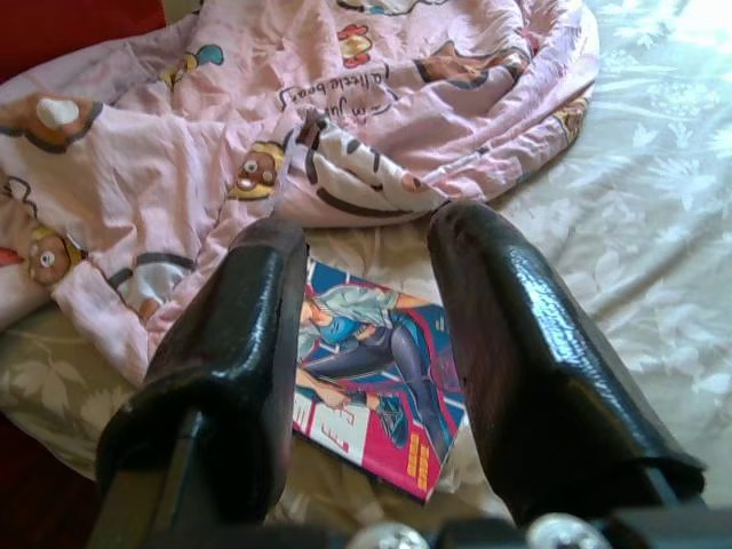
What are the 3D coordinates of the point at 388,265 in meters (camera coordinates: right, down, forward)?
(0.022, -0.003, 0.455)

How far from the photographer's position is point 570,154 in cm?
54.6

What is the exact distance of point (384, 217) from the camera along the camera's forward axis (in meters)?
0.464

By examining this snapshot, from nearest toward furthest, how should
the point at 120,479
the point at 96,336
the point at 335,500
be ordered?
the point at 120,479
the point at 335,500
the point at 96,336

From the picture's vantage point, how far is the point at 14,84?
1.920 ft

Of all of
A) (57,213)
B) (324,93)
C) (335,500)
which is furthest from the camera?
(324,93)

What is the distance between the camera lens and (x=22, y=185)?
1.506ft

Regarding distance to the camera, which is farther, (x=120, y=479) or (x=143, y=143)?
(x=143, y=143)

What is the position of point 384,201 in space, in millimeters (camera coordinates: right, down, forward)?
(18, -66, 454)

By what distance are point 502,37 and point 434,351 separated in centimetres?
51.9

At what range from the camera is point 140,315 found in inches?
15.95

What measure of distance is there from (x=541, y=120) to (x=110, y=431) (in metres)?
0.569

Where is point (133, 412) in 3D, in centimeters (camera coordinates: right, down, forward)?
(-3.2, 2.0, 6.4)

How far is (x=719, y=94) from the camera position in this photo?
60.7 centimetres

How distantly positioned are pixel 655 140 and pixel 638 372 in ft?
1.075

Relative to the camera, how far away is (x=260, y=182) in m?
0.465

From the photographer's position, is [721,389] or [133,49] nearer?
[721,389]

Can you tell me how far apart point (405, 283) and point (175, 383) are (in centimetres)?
38.2

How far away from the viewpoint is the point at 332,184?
468 mm

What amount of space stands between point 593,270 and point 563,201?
0.301 feet

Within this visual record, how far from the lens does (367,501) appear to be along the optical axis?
0.330 meters

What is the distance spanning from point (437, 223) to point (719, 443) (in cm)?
37.2
